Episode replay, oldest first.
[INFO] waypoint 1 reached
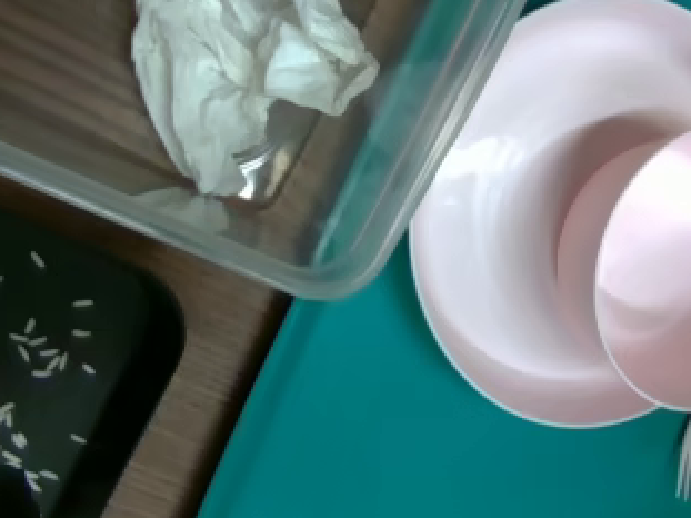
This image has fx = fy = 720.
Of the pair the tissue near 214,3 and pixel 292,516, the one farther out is pixel 292,516.
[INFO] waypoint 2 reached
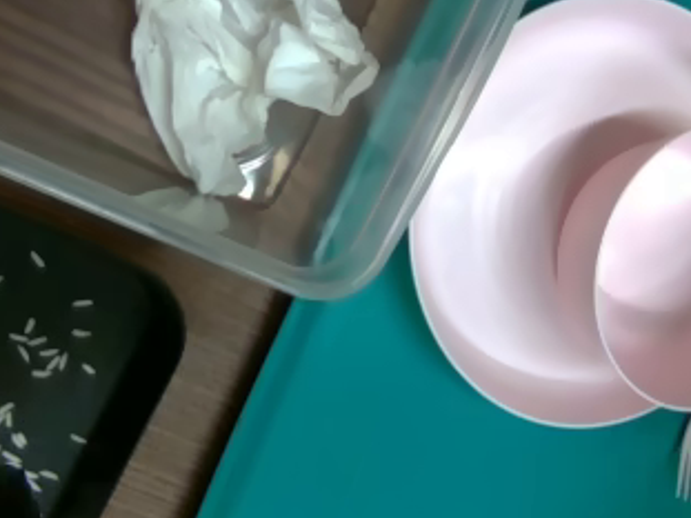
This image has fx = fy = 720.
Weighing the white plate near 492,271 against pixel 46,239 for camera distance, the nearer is pixel 46,239.
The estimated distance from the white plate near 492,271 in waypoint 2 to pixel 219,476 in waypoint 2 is 14 centimeters.
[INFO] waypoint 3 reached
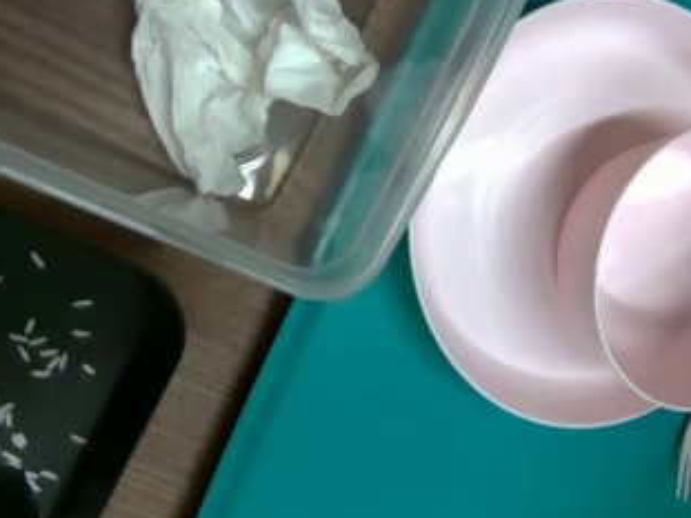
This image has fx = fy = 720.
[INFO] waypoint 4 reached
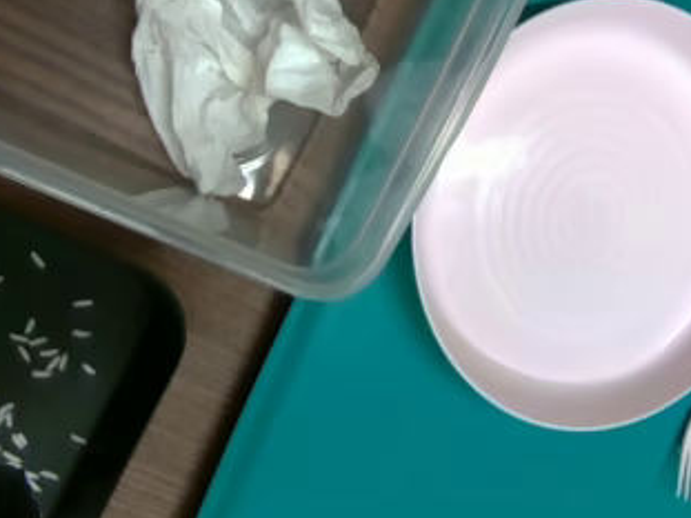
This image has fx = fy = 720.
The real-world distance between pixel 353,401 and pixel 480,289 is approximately 7 centimeters.
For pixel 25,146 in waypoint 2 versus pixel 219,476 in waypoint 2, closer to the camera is pixel 25,146 in waypoint 2.
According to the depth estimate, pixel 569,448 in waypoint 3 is 34 centimeters from the camera.
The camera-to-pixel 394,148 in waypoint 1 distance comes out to 21 centimeters.
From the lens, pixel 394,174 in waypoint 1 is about 20 centimeters away.
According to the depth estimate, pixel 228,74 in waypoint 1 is 26 centimeters from the camera.
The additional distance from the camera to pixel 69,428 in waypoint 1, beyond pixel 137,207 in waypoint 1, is 9 centimeters.
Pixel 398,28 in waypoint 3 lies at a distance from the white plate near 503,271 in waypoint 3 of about 11 centimeters.
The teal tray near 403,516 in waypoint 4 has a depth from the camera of 33 centimeters.
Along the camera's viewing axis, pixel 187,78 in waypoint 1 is 26 centimeters out.
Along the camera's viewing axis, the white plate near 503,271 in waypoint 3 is 31 centimeters out.
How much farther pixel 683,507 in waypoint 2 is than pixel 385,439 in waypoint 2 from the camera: 5 centimeters.
